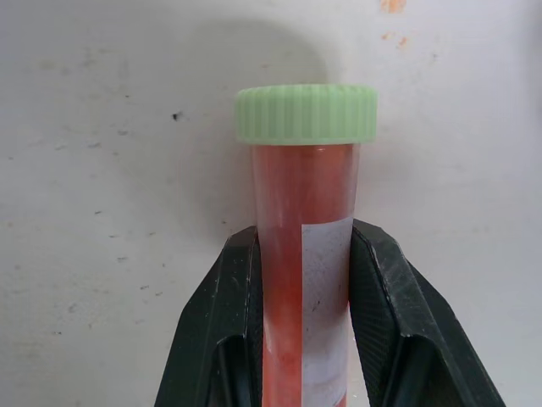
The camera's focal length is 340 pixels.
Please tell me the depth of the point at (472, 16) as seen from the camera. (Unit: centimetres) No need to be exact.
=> 9 cm
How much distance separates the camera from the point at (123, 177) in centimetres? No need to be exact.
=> 9 cm
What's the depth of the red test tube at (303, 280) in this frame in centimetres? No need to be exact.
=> 8 cm
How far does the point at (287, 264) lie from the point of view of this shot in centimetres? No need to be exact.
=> 8 cm
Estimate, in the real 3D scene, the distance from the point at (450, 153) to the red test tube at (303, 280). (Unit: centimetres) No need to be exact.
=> 6 cm
